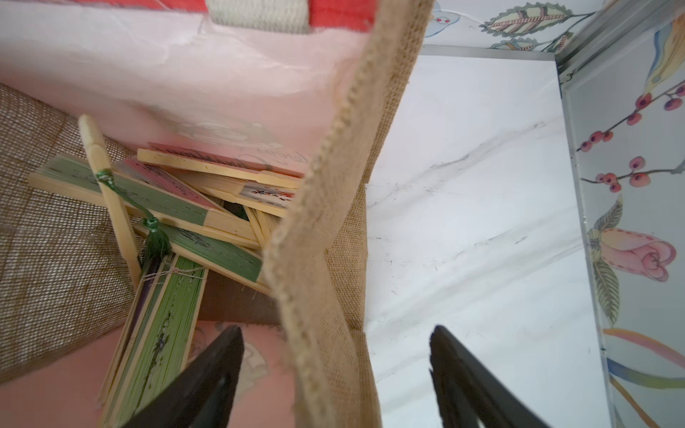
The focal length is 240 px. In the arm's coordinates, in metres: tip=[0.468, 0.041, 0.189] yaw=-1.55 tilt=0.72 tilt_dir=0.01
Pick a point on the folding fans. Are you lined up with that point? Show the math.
Folding fans: at (147, 199)
Going straight down, the gripper lands at: (334, 298)
Error right in the image ≈ -0.141 m
Error up in the image ≈ 0.074 m
Image right, in the arm's axes = (cos(yaw), sin(yaw)) = (cos(-1.55), sin(-1.55)) = (0.021, -1.000)
Image up, in the arm's axes = (-sin(yaw), cos(yaw)) = (1.000, 0.021)
Move = error right · image right + error up · image up = -0.141 · (0.021, -1.000) + 0.074 · (1.000, 0.021) = (0.071, 0.143) m
Goal = tip + move = (0.468, 0.041) + (0.071, 0.143) = (0.539, 0.184) m
Length of the move = √(0.071² + 0.143²) = 0.160 m
Lined up (within 0.02 m)? 0.160 ≥ 0.02, so no
